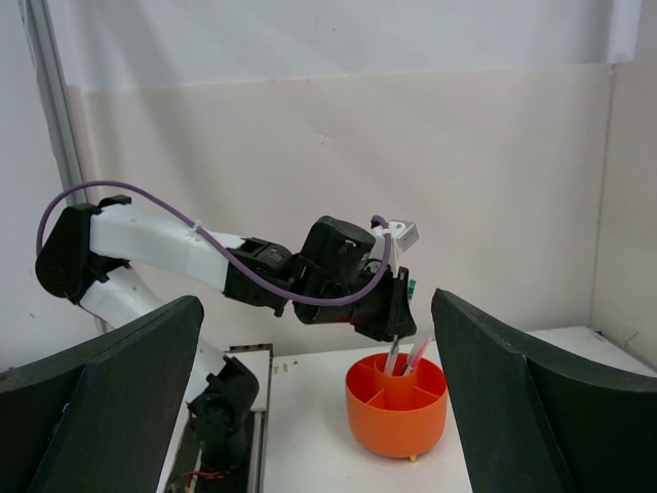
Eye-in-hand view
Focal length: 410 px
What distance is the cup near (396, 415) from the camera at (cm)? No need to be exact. 52 centimeters, roughly.
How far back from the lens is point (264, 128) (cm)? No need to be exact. 78 centimeters or so.
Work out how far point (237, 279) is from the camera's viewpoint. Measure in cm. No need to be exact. I'd say 45 centimeters.
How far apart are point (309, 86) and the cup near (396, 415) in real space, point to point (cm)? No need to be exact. Close to 59 centimeters.
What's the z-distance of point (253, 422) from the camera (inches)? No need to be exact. 26 inches or so.
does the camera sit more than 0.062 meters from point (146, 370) Yes
